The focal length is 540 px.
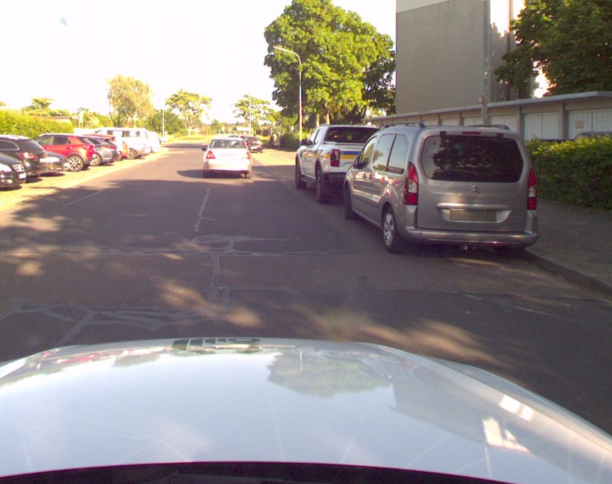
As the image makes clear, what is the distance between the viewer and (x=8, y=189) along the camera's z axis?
556 inches

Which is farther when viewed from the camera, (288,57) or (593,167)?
(288,57)

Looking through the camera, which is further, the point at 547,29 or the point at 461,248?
the point at 547,29

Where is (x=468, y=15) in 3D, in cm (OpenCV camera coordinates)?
(1447, -2026, 4946)

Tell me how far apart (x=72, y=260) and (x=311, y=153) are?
27.5ft

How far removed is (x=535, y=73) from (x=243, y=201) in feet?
134

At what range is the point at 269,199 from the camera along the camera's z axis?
43.2 ft

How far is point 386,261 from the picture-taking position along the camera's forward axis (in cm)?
737

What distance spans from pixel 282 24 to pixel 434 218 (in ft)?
139

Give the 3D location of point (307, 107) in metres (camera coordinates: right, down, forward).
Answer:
(0.03, -12.04, 48.84)

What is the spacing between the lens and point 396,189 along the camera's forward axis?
7.65 m

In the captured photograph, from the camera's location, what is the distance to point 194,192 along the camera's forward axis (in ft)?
46.9

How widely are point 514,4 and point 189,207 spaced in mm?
47436

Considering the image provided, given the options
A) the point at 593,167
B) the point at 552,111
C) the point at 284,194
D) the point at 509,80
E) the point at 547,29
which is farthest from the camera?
the point at 509,80

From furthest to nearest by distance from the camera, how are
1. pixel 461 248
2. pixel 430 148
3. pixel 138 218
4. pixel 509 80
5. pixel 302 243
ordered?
pixel 509 80 → pixel 138 218 → pixel 302 243 → pixel 461 248 → pixel 430 148

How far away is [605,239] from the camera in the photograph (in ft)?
28.4

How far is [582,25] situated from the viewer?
34043 mm

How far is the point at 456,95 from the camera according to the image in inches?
2034

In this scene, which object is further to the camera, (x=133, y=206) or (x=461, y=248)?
(x=133, y=206)

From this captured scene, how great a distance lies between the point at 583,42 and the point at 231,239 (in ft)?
107

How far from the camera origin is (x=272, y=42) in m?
46.9

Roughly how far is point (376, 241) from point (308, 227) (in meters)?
1.45

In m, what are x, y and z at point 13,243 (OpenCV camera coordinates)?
(-4.24, 0.08, 7.37)
